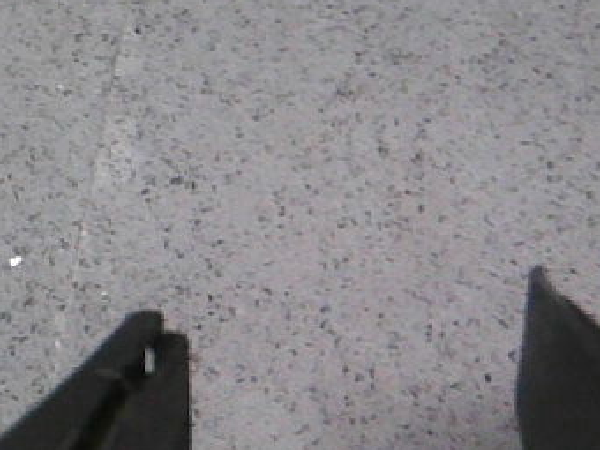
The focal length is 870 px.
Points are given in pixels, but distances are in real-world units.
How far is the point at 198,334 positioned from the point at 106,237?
0.046 metres

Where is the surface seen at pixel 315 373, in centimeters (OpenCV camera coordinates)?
(0.4, 4.2, 25.5)

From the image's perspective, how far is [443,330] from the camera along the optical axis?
0.833ft

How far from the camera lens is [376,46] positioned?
298mm

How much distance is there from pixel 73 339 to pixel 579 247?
15.4 cm

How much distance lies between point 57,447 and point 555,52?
0.794 ft

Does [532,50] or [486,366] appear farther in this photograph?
[532,50]

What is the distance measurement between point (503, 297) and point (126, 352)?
172 mm

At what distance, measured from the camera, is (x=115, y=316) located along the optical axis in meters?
0.272

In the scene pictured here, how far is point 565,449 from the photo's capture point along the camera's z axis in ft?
0.321

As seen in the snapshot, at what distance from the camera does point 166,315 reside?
0.883 feet

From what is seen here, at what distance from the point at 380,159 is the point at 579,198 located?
6.3cm

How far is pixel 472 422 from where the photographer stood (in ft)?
0.797

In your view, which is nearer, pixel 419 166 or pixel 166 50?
pixel 419 166

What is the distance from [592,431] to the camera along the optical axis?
3.49 inches

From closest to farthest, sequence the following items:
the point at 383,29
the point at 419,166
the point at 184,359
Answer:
1. the point at 184,359
2. the point at 419,166
3. the point at 383,29

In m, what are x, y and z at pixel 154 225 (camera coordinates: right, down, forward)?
(-0.047, 0.000, 0.282)

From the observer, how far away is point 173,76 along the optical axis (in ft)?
1.002

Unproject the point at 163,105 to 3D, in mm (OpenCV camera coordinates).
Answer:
(-48, -42, 301)

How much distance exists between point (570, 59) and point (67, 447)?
24.1 cm

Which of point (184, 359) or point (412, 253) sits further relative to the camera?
point (412, 253)

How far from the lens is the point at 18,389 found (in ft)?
0.877

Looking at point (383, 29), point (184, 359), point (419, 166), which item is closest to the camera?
point (184, 359)
